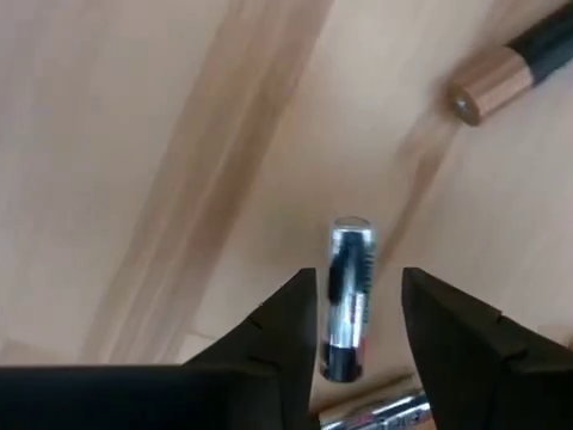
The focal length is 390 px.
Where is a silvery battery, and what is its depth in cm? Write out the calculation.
Pixel: (346, 300)
Endpoints: (342, 383), (354, 217)
Span in the image = √((354 − 342)² + (383 − 217)²) = 166 px
Physical span ≈ 4.9 cm
Depth = focal length × physical span / span in the image = 390 × 4.9 / 166 = 11.5 cm
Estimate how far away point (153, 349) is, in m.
0.12
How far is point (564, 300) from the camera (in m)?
0.13
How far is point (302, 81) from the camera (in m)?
0.10
